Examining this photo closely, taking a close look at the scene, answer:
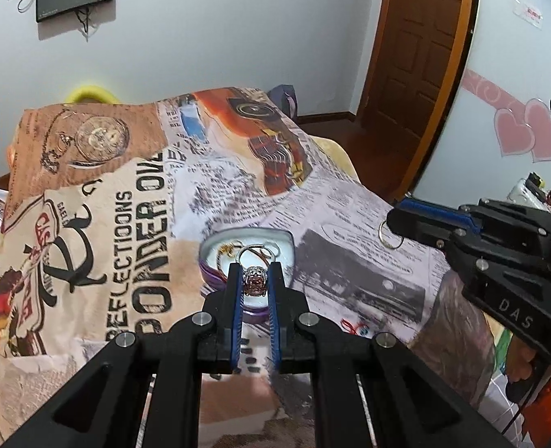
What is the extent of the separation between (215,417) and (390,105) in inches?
84.03

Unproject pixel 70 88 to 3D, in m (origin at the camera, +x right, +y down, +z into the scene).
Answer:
(-1.015, -0.662, 0.784)

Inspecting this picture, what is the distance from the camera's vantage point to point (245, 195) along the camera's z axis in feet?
1.136

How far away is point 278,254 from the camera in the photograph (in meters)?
0.263

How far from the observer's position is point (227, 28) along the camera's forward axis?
3.458ft

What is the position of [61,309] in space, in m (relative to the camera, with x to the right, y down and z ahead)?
(-0.205, 0.089, 0.165)

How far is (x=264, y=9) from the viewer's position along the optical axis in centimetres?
106.7

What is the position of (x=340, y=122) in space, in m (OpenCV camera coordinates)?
(0.606, -0.904, 2.079)

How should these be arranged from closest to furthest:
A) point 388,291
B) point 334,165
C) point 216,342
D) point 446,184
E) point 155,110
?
point 216,342 < point 388,291 < point 334,165 < point 155,110 < point 446,184

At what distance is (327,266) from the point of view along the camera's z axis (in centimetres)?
27.7

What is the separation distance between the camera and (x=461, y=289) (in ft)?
0.870

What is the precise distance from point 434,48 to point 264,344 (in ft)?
6.468

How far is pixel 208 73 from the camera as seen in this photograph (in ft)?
3.959

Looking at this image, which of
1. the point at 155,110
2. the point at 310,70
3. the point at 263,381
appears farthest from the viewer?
the point at 310,70

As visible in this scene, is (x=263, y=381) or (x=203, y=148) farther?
(x=203, y=148)

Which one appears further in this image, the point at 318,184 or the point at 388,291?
the point at 318,184

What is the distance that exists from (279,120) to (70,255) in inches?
23.06

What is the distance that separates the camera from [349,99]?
202.1 cm

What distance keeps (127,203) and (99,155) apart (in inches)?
9.00

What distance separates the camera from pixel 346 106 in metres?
2.065

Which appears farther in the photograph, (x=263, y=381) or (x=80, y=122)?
(x=80, y=122)

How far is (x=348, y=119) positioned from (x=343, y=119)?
0.189 feet

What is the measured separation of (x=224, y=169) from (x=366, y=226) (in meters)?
0.226
